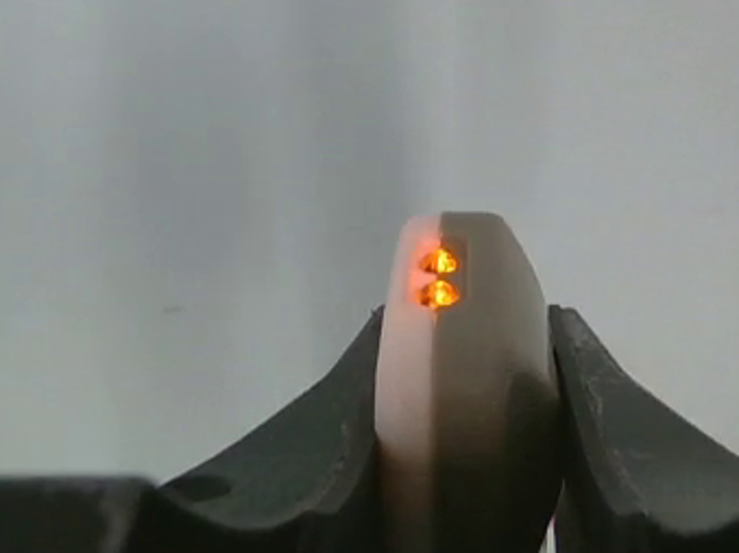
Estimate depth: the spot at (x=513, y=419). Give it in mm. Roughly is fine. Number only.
101
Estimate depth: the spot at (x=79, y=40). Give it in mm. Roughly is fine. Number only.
294
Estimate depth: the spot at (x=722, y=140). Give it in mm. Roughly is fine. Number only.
249
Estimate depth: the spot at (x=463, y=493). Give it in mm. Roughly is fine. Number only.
99
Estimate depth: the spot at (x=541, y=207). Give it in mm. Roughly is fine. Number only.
263
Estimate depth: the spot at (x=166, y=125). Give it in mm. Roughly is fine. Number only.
289
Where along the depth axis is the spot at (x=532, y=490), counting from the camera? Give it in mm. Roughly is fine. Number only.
107
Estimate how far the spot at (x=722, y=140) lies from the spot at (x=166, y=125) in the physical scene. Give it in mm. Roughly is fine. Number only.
180
